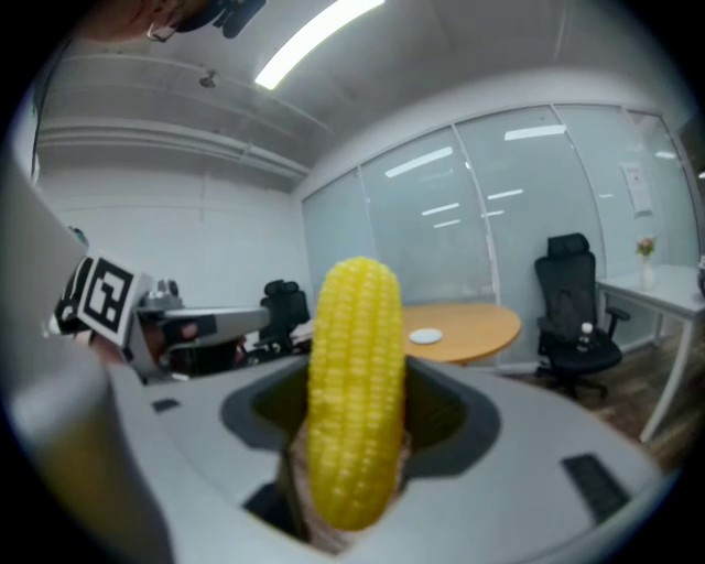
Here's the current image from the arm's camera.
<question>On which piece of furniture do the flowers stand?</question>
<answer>On the white table at the right</answer>
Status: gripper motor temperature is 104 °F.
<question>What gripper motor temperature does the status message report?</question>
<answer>104 °F</answer>
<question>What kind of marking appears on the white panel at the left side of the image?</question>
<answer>A black and white square fiducial marker</answer>
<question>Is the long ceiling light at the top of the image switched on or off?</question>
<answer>The ceiling light is switched on.</answer>
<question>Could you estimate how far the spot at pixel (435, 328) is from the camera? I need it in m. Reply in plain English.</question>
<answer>About 0.81 meters from the camera.</answer>
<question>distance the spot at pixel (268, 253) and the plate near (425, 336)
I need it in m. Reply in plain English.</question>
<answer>I get 2.08 meters.</answer>
